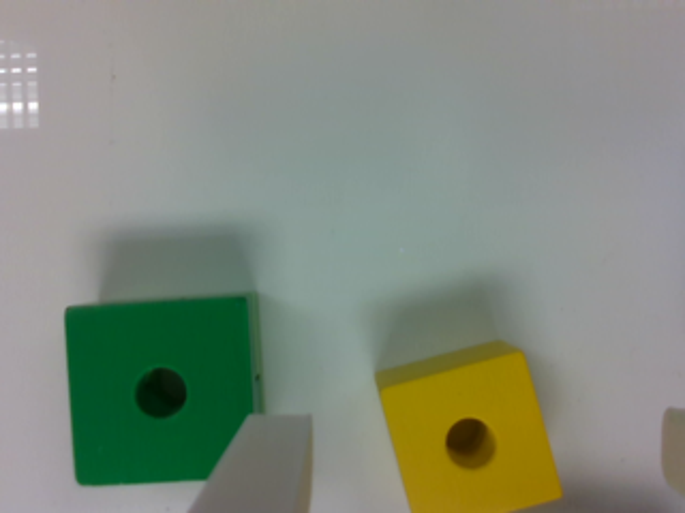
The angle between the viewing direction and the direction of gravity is 2°.
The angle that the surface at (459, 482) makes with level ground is 1°.
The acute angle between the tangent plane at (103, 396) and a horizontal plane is 2°.
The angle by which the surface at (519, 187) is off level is 0°.
